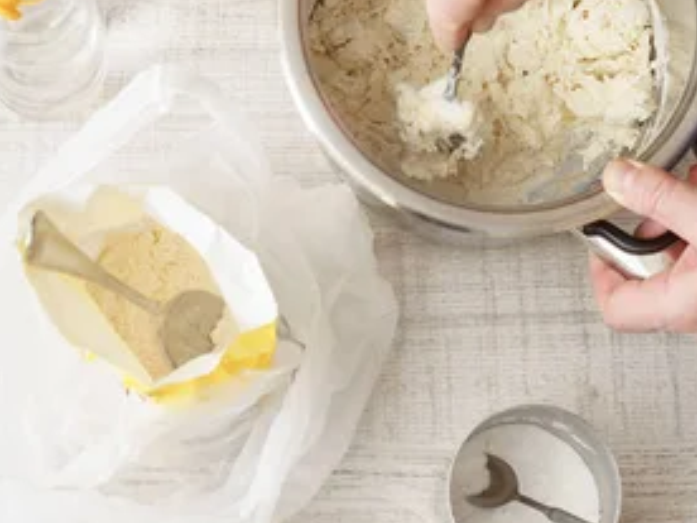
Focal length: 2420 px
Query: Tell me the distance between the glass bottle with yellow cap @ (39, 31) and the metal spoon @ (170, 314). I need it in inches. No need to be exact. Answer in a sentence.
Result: A straight line from the glass bottle with yellow cap @ (39, 31) to the metal spoon @ (170, 314) would be 8 inches long.
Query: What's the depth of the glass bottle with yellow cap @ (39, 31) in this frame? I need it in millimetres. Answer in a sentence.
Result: Seen from the camera, the glass bottle with yellow cap @ (39, 31) lies at a depth of 1344 millimetres.
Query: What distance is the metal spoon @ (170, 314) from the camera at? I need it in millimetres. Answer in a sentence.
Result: The camera is separated from the metal spoon @ (170, 314) by 1250 millimetres.
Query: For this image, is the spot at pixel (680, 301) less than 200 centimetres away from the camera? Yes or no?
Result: yes
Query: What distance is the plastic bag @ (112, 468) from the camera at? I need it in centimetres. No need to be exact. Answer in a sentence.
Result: The estimated depth of the plastic bag @ (112, 468) from the camera is 125 centimetres.
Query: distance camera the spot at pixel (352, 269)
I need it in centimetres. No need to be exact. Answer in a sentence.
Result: From where the picture was taken, the spot at pixel (352, 269) is about 132 centimetres away.
